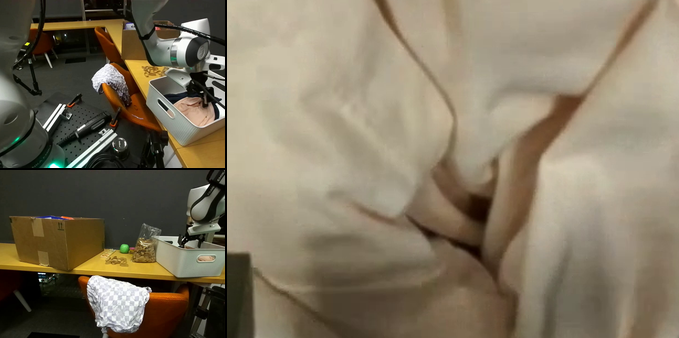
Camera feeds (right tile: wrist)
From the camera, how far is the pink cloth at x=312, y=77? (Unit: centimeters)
The pink cloth at x=312, y=77 sits about 17.4 centimeters away.
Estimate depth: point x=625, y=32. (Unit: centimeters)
That's 17.5 centimeters.
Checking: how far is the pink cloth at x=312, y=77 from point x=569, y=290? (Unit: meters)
My estimate is 0.076 meters.
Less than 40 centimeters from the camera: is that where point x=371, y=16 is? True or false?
true
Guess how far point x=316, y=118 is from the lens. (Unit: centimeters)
17.6 centimeters.
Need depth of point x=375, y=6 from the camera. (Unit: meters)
I'd estimate 0.177 meters.
